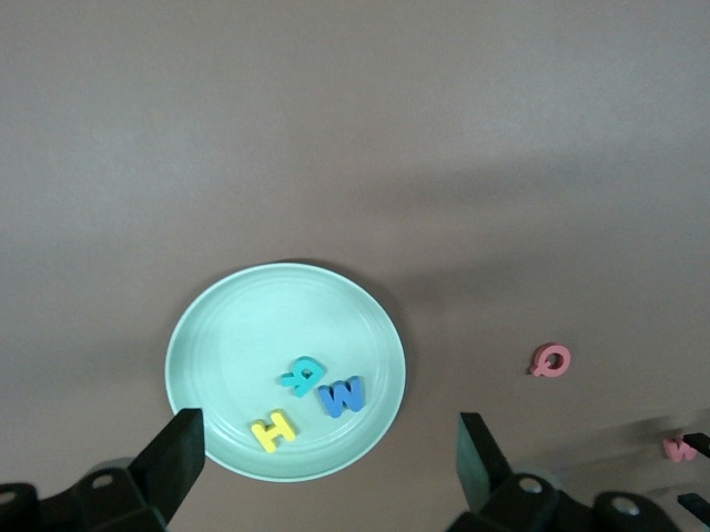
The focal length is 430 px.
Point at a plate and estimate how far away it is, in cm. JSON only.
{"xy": [267, 316], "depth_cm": 37.0}
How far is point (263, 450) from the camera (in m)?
0.391
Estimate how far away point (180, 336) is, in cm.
34.9
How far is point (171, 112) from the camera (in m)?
0.330
